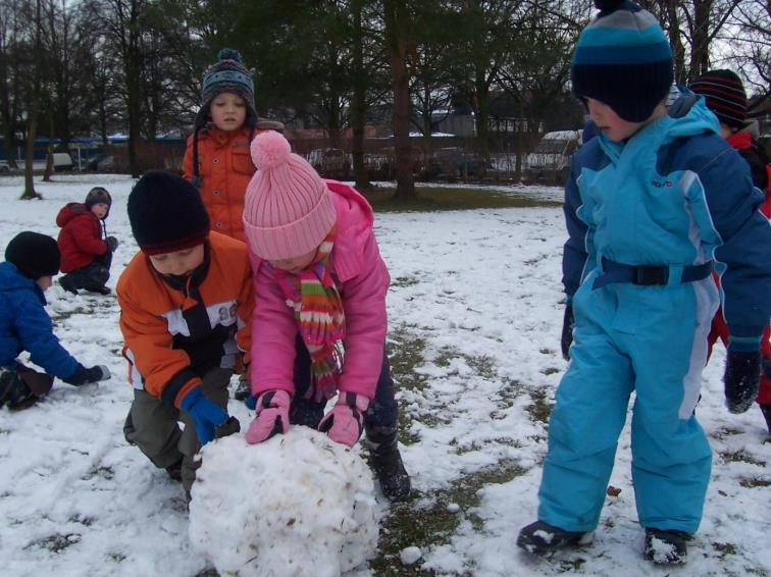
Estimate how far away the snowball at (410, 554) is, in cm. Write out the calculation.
Opposite edges: (399, 555), (422, 555)
True size ≈ 7.6 cm
Size in the image = 422 − 399 = 23 px
Focal length ≈ 690 px
Distance from the camera = focal length × true size / size in the image = 690 × 7.6 / 23 = 228.0 cm
